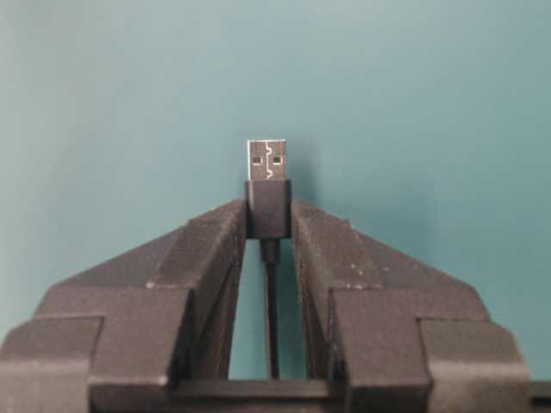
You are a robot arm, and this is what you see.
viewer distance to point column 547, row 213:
178 millimetres
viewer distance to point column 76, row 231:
180 millimetres
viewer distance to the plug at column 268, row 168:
167 millimetres
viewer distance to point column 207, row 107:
184 millimetres
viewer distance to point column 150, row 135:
183 millimetres
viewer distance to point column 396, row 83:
184 millimetres
